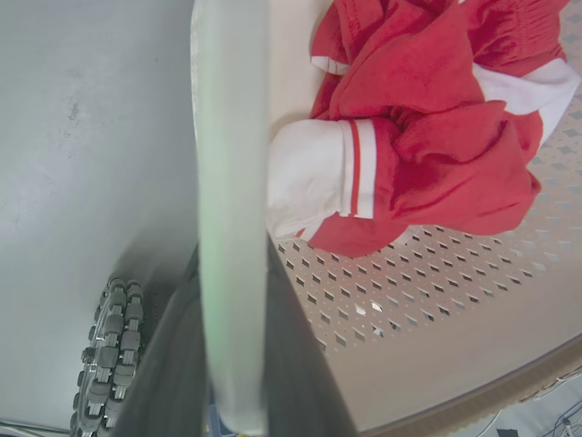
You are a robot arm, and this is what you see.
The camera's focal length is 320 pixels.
How far from the surface at (150,54) is the surface at (119,39)? Roughly is fine. Say it as you would aloud.
three centimetres

How far back from the lens is the surface at (150,54)? Roughly is fine. Say it as you would aloud.
thirty-three centimetres

Where along the depth axis is the surface at (79,105), counting from the camera? Roughly is fine. Say it as you would aloud.
thirty-two centimetres

is the surface at (11,320) more distant from the lens than the surface at (119,39)
Return a boolean.
true

Checking: how far is the surface at (15,24) from my camera right now? Roughly is fine. Say it as you would aloud.
twenty-seven centimetres

what depth is the surface at (37,147) at
Roughly is fine. Say it as you would aloud.
thirty-three centimetres

Can you tell if the surface at (115,241) is more than 70 centimetres away from the camera? Return a boolean.
false

Any idea how far the surface at (79,105) is from the surface at (37,147)? Roughly is fine. Say it as you would aloud.
seven centimetres

